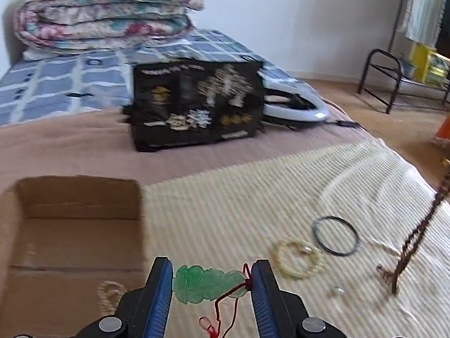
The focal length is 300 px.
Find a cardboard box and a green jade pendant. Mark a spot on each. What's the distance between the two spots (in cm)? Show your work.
Cardboard box: pixel (55, 236), depth ≈ 32.4 cm
Green jade pendant: pixel (196, 285), depth ≈ 12.0 cm
Offset across the image ≈ 17.9 cm
Depth offset = 32.4 − 12.0 = 20.4 cm
Total distance = √(offset across the image² + depth offset²) = √(17.9² + 20.4²) = 27.1 cm
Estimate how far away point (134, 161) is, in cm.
47.4
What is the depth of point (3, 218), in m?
0.286
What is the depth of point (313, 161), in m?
0.522
